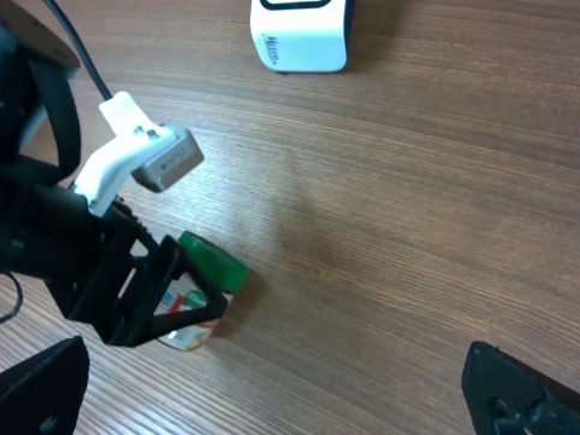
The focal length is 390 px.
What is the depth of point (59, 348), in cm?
8.4
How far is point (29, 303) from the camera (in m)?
0.43
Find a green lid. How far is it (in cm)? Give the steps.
Position in the image: (224, 270)
Opposite edges: (178, 239), (242, 283)
Apparent size = √((242 - 178)² + (283 - 239)²) = 78 px
Actual size ≈ 6.4 cm
Depth = focal length · actual size / apparent size = 390 · 6.4 / 78 = 32.0 cm
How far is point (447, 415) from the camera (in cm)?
28.7
